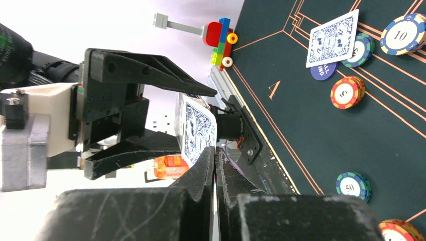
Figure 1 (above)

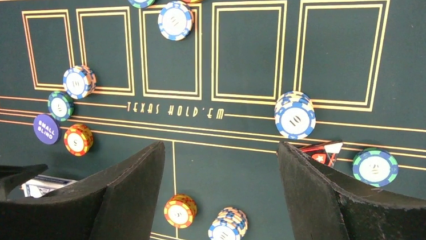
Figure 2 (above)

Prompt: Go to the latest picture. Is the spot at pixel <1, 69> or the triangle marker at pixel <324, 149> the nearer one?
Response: the triangle marker at pixel <324, 149>

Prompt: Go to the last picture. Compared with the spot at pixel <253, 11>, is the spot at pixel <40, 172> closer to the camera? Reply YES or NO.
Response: NO

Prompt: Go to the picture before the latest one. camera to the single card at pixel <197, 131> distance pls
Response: 18.0 cm

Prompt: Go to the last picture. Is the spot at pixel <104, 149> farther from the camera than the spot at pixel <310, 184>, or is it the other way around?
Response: the spot at pixel <104, 149>

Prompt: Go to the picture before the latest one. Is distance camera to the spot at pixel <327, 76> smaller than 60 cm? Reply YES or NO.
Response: YES

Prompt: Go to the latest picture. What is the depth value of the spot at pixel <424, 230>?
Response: 4.5 cm

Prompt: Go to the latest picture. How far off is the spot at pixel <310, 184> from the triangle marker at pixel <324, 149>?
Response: 18.6 cm

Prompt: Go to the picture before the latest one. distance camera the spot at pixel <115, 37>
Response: 60.9 cm

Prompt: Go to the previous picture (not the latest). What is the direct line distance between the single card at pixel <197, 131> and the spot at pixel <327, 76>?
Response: 24.3 cm

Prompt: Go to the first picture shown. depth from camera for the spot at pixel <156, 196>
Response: 3.4 cm

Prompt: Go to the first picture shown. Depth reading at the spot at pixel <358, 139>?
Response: 28.0 cm

